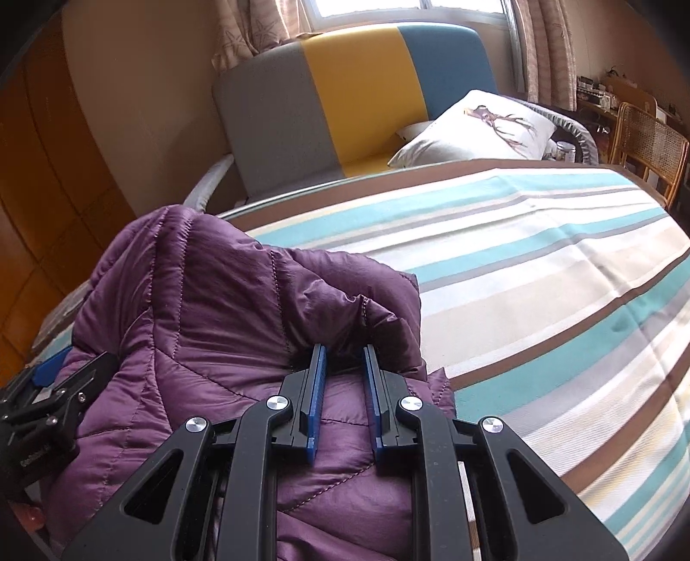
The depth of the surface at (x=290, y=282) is 124 mm.
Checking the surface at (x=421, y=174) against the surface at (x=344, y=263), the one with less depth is the surface at (x=344, y=263).
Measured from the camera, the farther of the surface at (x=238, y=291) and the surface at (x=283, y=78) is the surface at (x=283, y=78).
